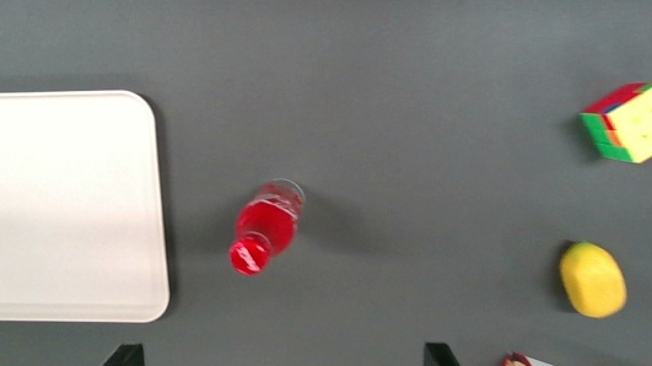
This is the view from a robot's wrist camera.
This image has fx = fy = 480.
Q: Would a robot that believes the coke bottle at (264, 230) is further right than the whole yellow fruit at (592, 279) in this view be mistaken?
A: yes
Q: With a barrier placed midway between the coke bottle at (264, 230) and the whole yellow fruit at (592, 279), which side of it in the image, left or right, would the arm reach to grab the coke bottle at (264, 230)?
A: left
